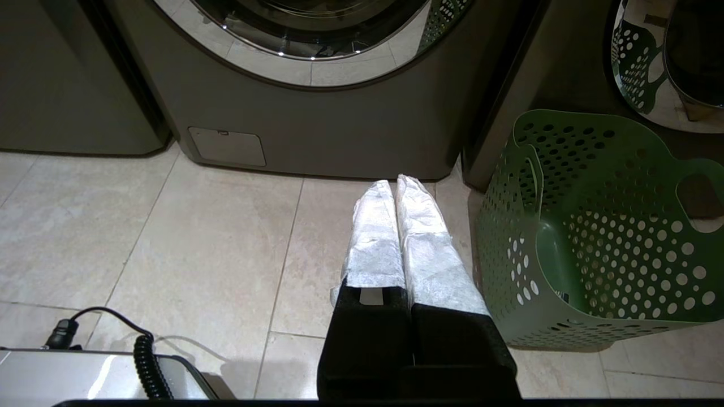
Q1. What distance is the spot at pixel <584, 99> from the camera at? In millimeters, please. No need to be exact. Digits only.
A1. 647

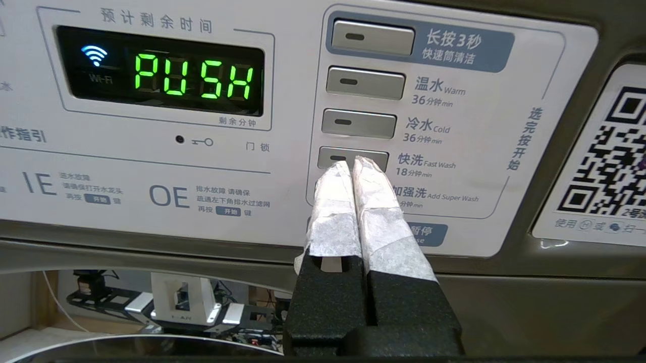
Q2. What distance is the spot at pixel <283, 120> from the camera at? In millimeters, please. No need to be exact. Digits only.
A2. 134

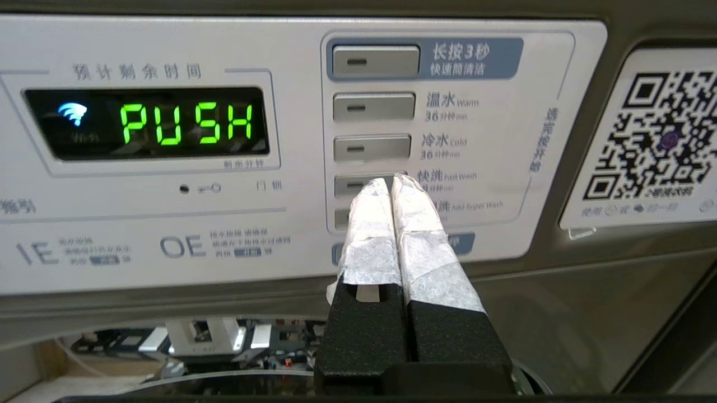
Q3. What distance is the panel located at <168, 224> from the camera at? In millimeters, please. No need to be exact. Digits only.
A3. 149

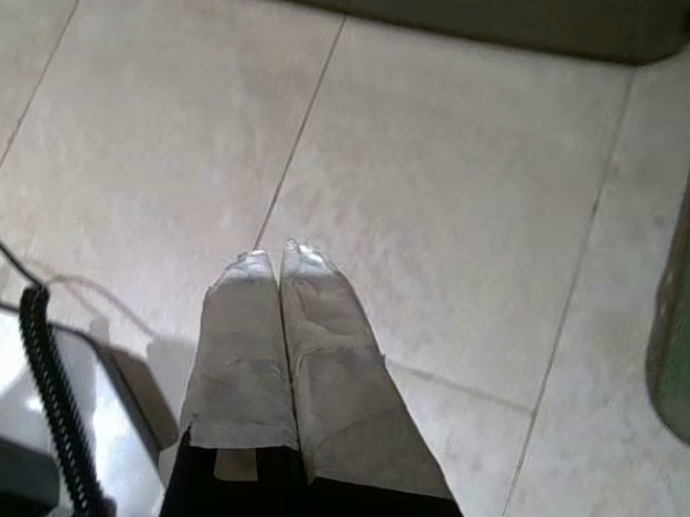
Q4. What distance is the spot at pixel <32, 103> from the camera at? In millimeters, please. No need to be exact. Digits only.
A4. 810

